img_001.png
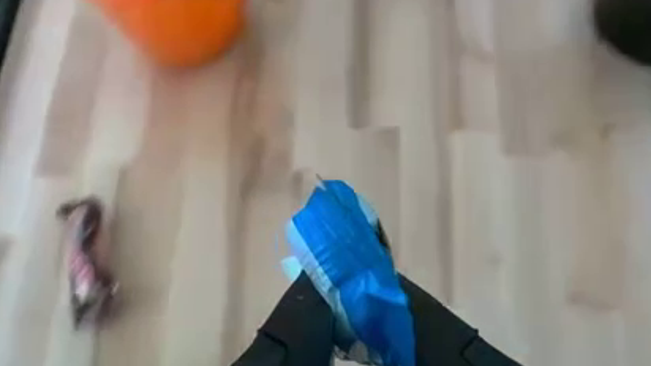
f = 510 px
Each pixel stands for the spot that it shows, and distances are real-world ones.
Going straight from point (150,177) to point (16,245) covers 119 millimetres.
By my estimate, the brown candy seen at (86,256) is 373 millimetres from the camera.
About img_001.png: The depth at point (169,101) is 448 millimetres.
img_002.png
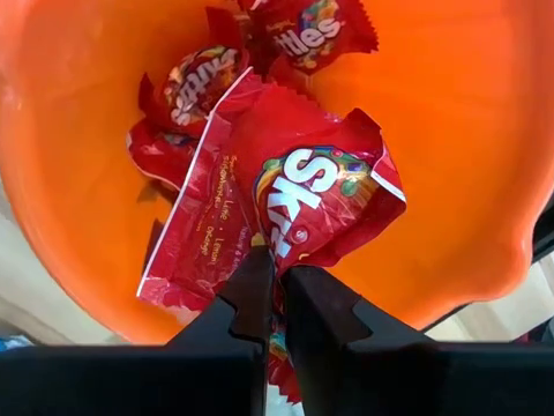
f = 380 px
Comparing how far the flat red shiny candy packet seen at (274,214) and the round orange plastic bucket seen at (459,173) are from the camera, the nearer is the flat red shiny candy packet.
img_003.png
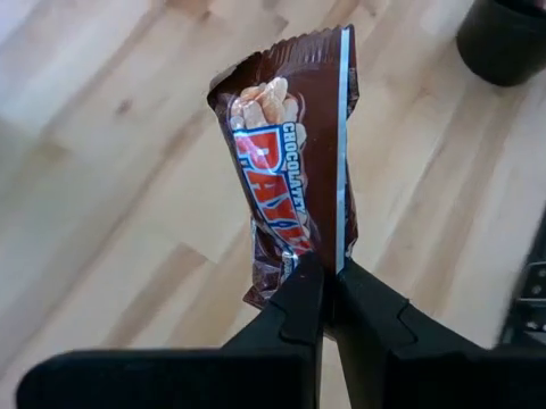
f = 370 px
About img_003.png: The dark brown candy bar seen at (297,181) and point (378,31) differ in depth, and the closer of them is the dark brown candy bar seen at (297,181).
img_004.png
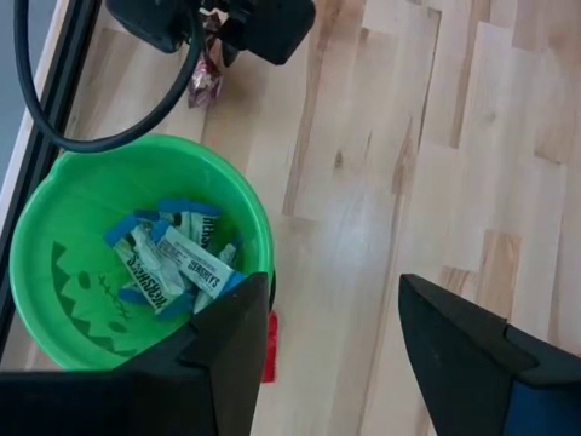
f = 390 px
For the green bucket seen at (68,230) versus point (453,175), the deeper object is point (453,175).
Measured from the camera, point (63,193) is 269 millimetres away.
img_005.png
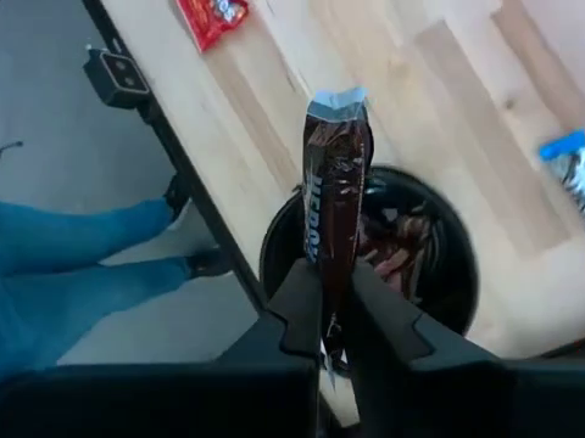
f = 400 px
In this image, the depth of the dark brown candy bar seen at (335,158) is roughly 84 millimetres.
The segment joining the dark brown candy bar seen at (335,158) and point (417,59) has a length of 301 millimetres.
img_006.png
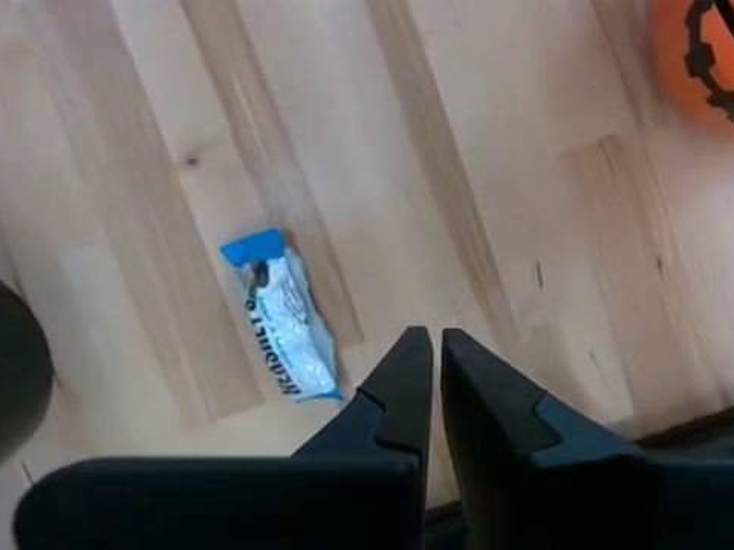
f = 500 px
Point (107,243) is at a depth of 249 millimetres.
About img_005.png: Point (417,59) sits 339 millimetres from the camera.
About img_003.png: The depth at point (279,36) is 429 millimetres.
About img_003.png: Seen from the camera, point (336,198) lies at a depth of 96 millimetres.
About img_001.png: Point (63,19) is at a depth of 474 millimetres.
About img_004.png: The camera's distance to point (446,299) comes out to 86 millimetres.
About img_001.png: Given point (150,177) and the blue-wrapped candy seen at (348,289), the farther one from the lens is point (150,177).
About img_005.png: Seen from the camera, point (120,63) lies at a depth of 393 millimetres.
